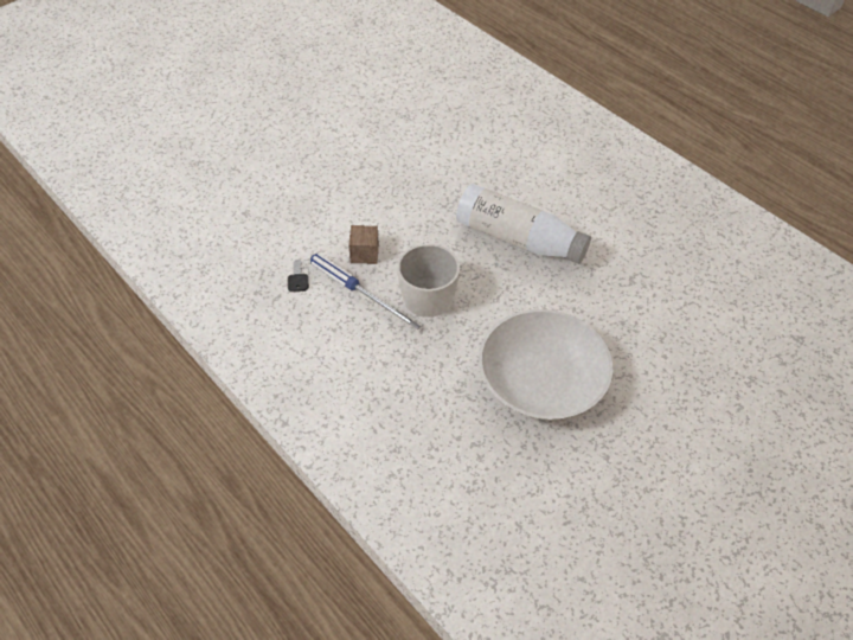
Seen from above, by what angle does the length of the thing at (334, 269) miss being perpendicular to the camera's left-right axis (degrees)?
51
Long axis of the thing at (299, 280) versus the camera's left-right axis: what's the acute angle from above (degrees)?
84
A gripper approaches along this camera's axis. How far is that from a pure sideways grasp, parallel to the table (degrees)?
52
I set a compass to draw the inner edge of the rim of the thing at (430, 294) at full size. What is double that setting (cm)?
5
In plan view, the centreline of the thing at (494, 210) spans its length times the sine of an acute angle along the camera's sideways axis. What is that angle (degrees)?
61
